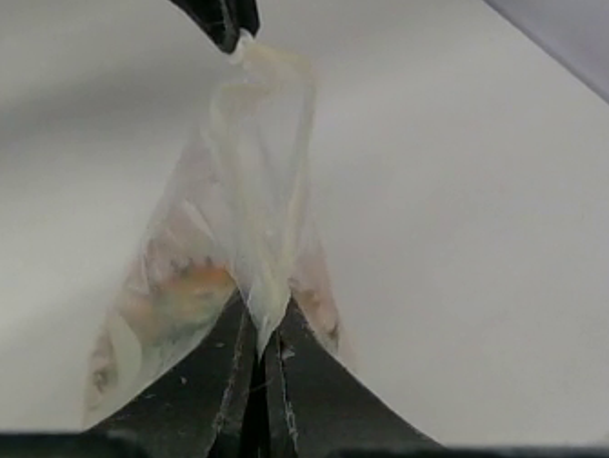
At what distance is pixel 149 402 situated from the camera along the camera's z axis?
8.8 cm

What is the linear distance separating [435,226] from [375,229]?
0.05m

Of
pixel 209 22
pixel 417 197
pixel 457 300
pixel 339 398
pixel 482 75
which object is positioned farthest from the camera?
pixel 482 75

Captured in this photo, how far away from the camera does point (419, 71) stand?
0.70 metres

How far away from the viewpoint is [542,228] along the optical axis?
0.60 m

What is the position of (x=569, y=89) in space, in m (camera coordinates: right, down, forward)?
(0.268, -0.141, 0.723)

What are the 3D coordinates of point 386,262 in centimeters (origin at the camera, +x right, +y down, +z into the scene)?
(6.3, 2.6, 55.6)

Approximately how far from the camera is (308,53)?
0.69 m

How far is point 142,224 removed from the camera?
536mm

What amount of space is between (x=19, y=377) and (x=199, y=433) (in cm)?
41.8

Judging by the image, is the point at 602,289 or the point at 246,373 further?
the point at 602,289

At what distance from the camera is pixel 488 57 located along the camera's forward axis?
73.2 centimetres

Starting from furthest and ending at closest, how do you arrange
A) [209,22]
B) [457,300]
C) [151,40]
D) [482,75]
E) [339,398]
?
[482,75], [151,40], [457,300], [209,22], [339,398]

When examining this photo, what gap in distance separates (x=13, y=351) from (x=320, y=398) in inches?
16.61

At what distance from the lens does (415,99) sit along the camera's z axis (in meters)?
0.67

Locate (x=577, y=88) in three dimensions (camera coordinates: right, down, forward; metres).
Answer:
(0.277, -0.143, 0.727)

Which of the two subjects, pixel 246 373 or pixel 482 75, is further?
pixel 482 75

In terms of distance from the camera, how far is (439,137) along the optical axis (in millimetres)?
649

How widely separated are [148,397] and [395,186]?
52.7cm

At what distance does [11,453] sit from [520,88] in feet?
2.40

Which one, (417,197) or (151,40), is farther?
(151,40)

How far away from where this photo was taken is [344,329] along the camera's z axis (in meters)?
0.51

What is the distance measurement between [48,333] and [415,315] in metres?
0.26
